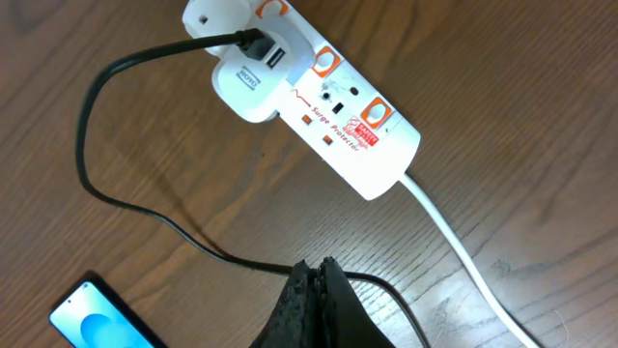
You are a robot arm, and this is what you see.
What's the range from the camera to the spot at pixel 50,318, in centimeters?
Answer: 31.5 centimeters
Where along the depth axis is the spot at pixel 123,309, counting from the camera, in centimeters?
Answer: 30.9 centimeters
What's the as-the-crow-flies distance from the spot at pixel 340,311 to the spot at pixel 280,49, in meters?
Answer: 0.172 meters
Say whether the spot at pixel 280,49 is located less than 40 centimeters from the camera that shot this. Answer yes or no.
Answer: yes
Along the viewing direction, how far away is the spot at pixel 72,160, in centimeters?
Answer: 28.9 centimeters
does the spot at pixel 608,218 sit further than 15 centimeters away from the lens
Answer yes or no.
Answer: yes
